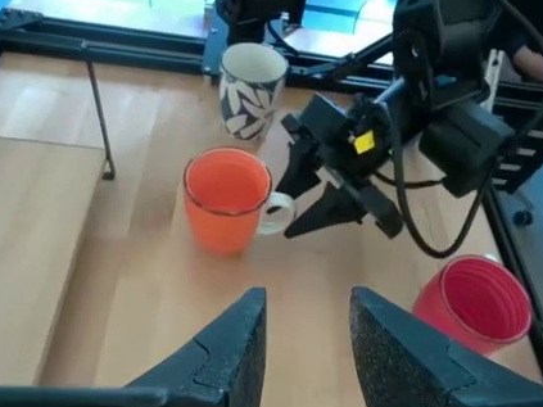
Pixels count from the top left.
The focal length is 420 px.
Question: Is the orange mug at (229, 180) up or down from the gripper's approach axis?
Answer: down

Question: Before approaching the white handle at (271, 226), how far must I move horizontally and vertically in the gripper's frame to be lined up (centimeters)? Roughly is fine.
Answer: 1 cm to the left and 10 cm down

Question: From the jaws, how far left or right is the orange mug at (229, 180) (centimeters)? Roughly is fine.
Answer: 5 cm to the left

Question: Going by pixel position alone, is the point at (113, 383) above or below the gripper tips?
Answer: below

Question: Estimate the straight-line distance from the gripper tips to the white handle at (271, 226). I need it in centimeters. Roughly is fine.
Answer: around 37 cm

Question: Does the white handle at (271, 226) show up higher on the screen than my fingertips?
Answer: yes

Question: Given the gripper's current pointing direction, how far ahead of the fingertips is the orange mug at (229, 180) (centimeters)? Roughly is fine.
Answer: around 35 cm

